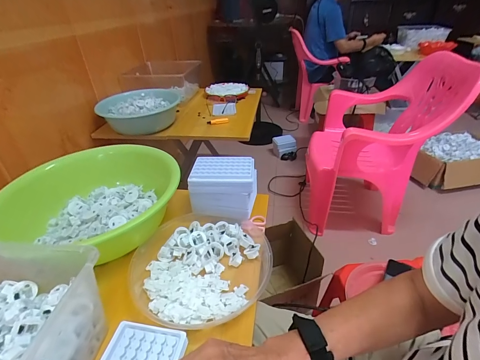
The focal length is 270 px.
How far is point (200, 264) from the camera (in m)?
0.467
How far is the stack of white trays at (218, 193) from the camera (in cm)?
58.1
